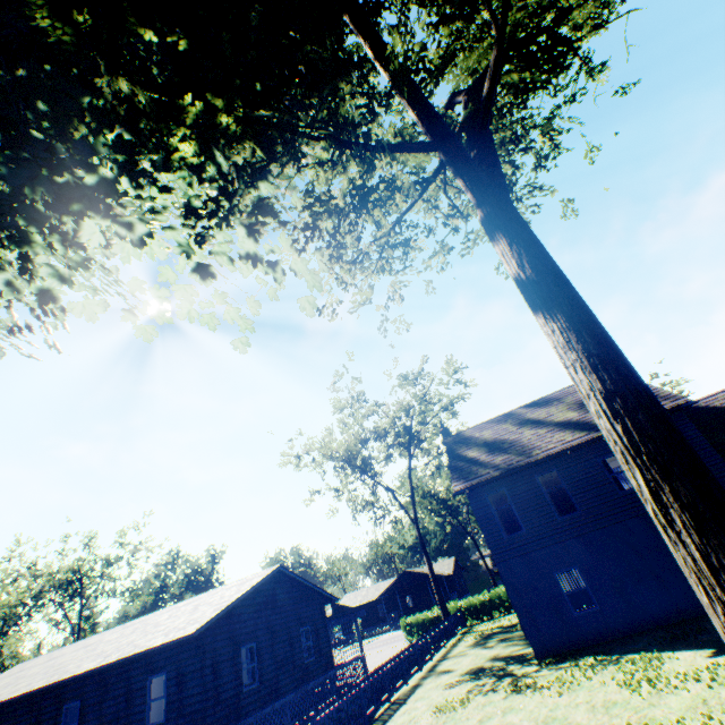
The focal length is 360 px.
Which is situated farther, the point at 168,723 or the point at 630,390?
the point at 168,723

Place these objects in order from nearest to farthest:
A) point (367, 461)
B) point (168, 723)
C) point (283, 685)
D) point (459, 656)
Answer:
point (168, 723) < point (283, 685) < point (459, 656) < point (367, 461)

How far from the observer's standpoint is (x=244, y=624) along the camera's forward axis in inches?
676

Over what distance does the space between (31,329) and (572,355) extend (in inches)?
520

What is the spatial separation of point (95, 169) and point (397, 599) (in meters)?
66.9

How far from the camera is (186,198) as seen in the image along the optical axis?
8.21 metres

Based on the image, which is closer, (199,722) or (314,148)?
(314,148)

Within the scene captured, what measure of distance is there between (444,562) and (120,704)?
55.1 metres

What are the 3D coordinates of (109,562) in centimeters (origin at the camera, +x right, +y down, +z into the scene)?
(-3246, 2563, 4647)

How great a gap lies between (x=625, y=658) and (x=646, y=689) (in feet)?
9.03

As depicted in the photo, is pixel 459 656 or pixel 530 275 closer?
pixel 530 275

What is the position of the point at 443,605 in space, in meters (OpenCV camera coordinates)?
(6.68, 20.05, 29.91)

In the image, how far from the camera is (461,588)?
2333 inches

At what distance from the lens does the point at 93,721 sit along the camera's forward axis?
1555 centimetres

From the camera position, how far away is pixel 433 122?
4.93m

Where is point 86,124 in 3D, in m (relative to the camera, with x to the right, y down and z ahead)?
(-5.08, -4.39, 6.67)

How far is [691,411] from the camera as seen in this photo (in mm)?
19453

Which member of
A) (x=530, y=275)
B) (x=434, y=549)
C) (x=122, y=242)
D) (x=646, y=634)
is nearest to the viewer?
(x=530, y=275)

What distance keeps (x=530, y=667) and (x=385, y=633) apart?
4664cm

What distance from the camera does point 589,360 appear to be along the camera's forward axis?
3.25 m

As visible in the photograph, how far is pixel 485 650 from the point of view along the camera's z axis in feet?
63.3

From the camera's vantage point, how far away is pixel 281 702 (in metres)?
17.2

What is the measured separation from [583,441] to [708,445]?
4.53 m
